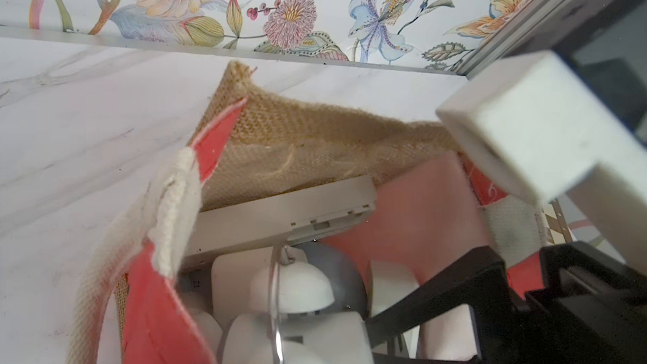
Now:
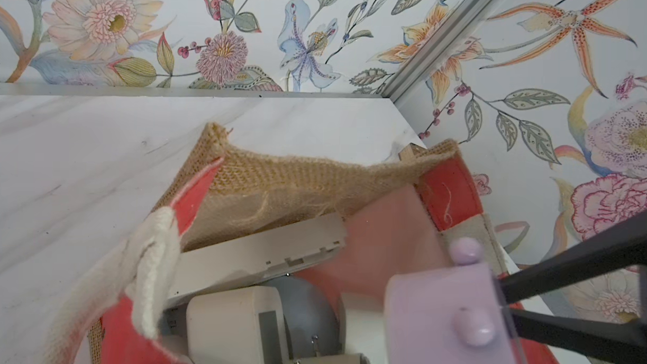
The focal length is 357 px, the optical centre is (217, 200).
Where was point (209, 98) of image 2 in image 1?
[273, 61]
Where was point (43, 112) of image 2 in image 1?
[119, 62]
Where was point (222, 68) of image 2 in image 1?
[289, 32]
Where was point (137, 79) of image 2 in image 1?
[205, 38]
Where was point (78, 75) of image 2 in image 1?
[152, 31]
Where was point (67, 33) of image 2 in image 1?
out of view
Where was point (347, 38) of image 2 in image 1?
[425, 7]
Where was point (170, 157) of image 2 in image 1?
hidden
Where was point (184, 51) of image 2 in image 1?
[253, 12]
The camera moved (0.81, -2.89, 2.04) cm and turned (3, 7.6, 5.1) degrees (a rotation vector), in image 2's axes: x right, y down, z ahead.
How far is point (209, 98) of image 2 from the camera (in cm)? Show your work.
Same point in image 1: (273, 61)
Lens distortion: small, but non-square pixels can throw off triangulation
Depth ~ 53.9 cm
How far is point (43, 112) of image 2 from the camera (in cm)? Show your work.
Same point in image 1: (119, 62)
Lens distortion: small, but non-square pixels can throw off triangulation
Depth ~ 40.8 cm
